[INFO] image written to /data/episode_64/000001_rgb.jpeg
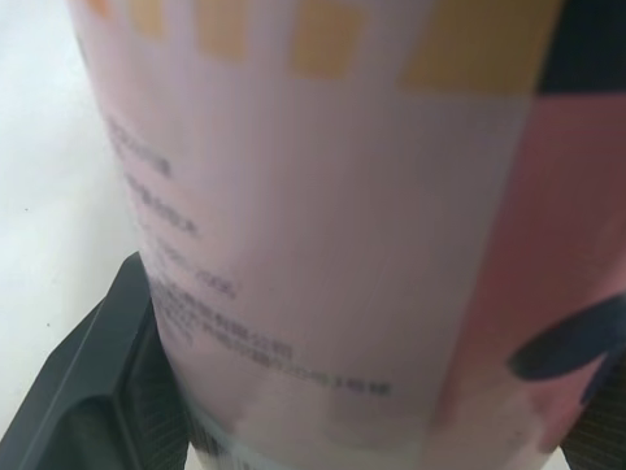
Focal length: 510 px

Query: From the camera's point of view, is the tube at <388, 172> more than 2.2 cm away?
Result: Yep.
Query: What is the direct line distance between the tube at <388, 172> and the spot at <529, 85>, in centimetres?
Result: It's about 1.2 cm.
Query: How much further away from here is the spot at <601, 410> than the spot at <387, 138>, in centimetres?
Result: Roughly 2.6 cm farther from the camera.
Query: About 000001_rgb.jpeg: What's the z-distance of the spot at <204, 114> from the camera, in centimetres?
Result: 4.4 cm or so.
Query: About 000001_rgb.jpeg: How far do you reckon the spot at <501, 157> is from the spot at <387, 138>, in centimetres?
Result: About 0.9 cm apart.
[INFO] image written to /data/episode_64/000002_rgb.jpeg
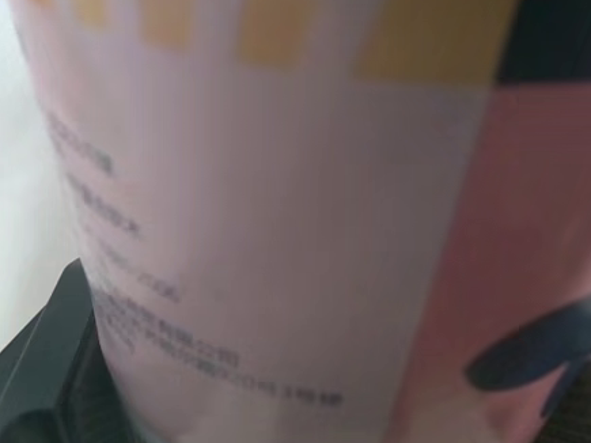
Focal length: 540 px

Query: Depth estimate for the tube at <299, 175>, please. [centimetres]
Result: Roughly 4.4 cm from the viewpoint.
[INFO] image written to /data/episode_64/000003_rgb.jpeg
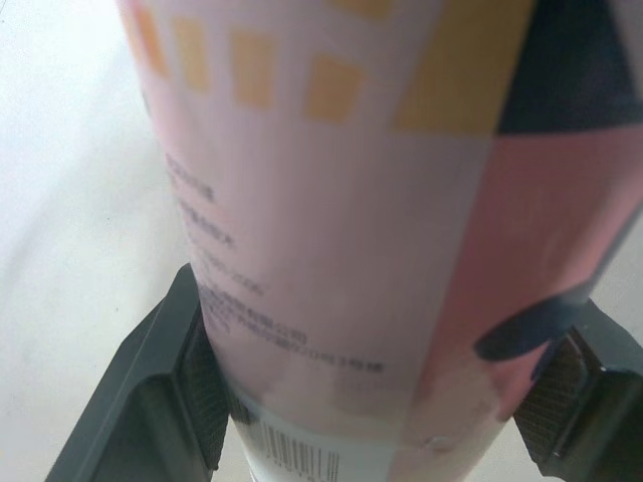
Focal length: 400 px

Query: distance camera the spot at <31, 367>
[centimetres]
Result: 16.6 cm or so.
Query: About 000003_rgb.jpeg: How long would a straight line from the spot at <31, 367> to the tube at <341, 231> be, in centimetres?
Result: About 18.3 cm, straight-line.
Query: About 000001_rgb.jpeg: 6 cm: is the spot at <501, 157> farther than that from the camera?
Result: Nope.
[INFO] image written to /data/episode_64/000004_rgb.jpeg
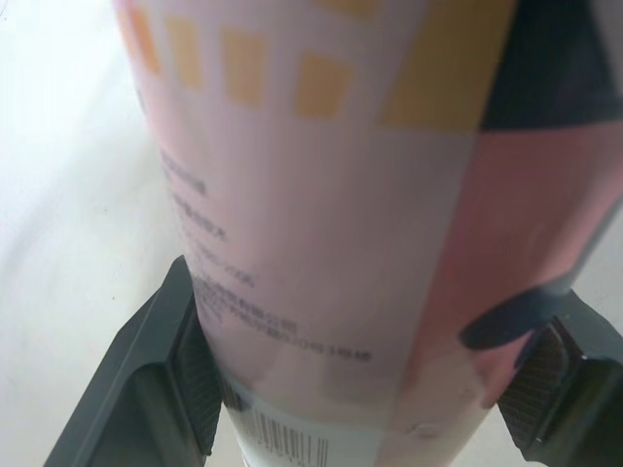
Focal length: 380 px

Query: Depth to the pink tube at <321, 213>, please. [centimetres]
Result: That's 4.4 cm.
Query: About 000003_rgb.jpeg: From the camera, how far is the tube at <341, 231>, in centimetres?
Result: 4.7 cm from the camera.
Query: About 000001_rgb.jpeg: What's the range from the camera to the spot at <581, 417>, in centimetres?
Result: It's about 6.8 cm away.
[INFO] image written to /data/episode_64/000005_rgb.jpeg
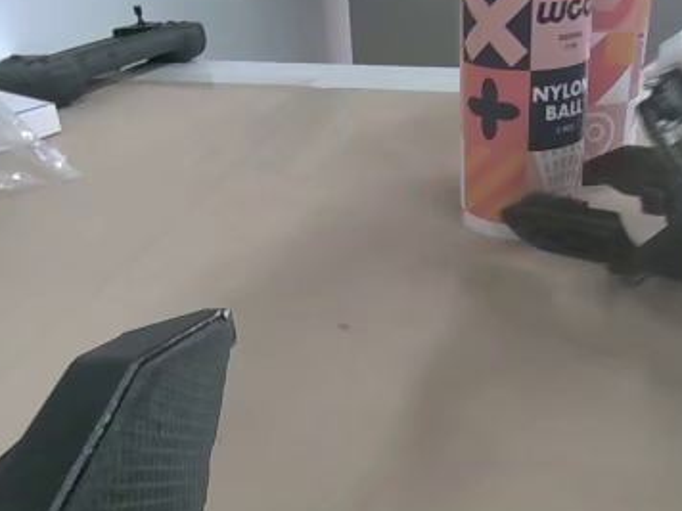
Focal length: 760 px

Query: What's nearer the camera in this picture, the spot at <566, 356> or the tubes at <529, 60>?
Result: The spot at <566, 356>, I think.
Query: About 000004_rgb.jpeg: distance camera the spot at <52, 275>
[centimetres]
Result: 17.5 cm or so.
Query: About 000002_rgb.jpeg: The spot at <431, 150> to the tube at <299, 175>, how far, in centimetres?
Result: 1.1 cm
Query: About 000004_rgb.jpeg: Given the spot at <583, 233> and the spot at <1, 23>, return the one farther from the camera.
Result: Looks like the spot at <1, 23>.
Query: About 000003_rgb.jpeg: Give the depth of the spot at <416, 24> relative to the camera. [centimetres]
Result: Around 3.6 cm.
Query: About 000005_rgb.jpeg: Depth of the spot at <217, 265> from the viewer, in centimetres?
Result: I'd estimate 41.4 cm.
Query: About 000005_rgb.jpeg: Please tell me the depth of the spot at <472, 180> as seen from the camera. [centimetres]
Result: The camera is 43.2 cm from the spot at <472, 180>.
